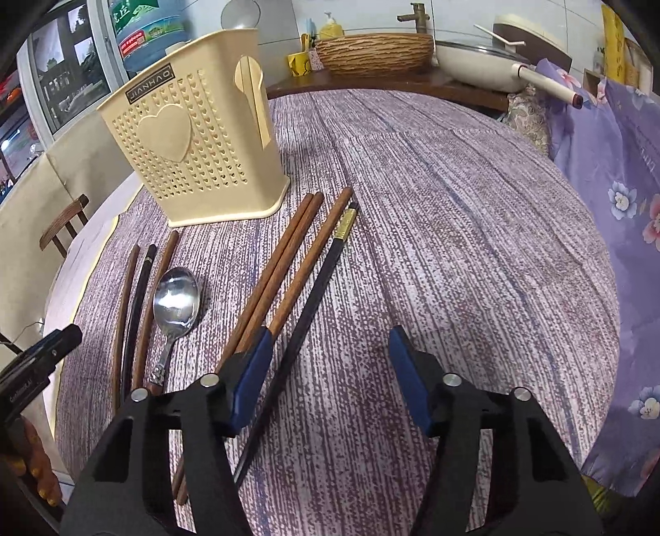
nearer of pixel (144, 116) and pixel (129, 207): pixel (144, 116)
pixel (409, 318)/pixel (503, 120) farther from lens: pixel (503, 120)
depth at pixel (548, 262): 13.3 centimetres
pixel (378, 424) depth (from camera): 10.0 centimetres
pixel (144, 116) → pixel (548, 262) length: 31.9 centimetres
pixel (434, 72) camera depth: 59.6 centimetres
pixel (378, 424) to pixel (409, 318) dist: 6.0 centimetres
point-to-point distance pixel (129, 207)–pixel (503, 120): 82.8 centimetres
